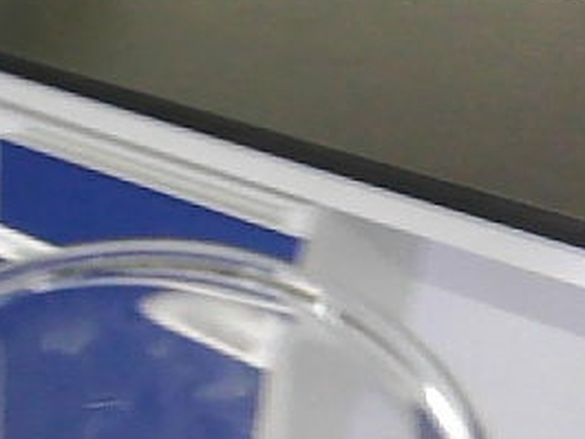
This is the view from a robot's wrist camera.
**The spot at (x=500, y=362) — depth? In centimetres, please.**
~136.9 centimetres.

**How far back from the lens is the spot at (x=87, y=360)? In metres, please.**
~0.120 metres.

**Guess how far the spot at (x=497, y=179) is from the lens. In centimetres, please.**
~91.9 centimetres.

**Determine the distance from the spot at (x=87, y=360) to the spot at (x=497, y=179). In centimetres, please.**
~82.2 centimetres.

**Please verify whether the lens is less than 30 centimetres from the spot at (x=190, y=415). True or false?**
True.

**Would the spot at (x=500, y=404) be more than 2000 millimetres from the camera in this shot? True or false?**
False.

